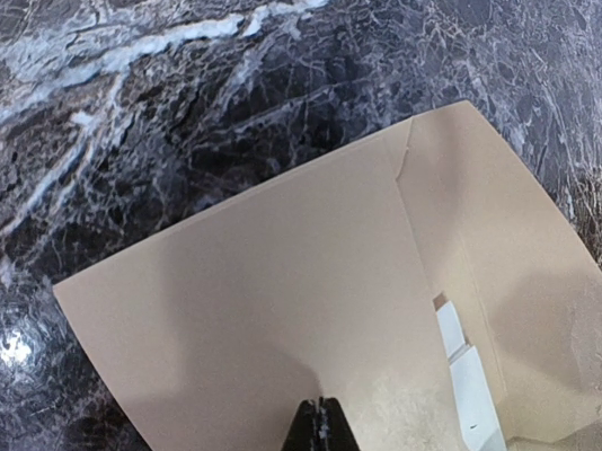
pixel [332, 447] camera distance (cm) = 7.0
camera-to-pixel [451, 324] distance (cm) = 11.4
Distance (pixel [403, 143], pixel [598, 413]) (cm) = 12.8
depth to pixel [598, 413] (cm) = 10.6
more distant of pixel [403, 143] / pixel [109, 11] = pixel [403, 143]
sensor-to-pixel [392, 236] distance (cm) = 10.7
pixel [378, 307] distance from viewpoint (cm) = 10.4
